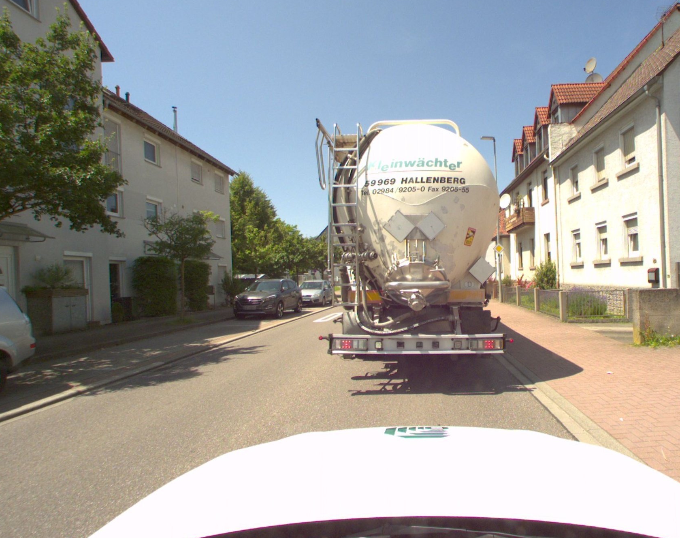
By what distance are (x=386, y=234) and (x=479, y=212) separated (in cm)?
137

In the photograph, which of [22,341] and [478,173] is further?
[22,341]

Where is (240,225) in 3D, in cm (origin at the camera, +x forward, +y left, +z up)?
(4197, 948, 429)

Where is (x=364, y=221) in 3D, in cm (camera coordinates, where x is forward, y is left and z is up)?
(549, -38, 64)

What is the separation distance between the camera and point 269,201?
5176 cm

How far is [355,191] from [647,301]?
5922mm

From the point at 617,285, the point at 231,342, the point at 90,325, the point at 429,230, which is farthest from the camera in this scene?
the point at 90,325

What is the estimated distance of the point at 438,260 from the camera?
5142 mm

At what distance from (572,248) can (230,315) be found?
51.3 ft

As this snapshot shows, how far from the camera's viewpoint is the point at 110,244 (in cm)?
1710

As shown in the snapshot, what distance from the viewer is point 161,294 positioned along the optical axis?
17585 mm

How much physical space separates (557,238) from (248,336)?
15.0m

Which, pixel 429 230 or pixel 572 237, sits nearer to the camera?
pixel 429 230

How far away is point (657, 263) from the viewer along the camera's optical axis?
401 inches

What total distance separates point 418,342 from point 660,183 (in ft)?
32.2

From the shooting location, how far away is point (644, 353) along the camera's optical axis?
19.2 feet

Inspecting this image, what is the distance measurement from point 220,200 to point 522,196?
18.9 m

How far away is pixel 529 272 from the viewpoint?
2315cm

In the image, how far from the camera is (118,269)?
1771 cm

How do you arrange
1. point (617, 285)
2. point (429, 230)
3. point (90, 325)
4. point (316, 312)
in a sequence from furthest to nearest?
point (316, 312) → point (90, 325) → point (617, 285) → point (429, 230)

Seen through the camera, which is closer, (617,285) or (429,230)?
(429,230)

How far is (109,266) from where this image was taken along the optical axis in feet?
52.7

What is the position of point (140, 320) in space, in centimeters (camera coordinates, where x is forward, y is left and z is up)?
(1723, 763, -202)
